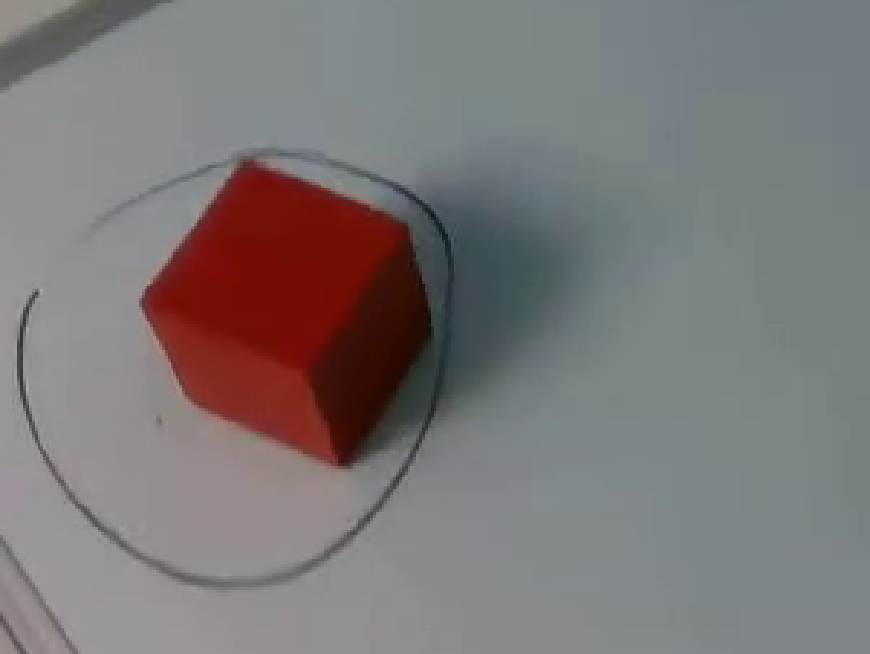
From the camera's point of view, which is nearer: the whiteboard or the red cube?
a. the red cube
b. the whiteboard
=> a
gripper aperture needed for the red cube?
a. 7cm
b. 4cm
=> a
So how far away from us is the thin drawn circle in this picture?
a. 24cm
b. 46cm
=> b
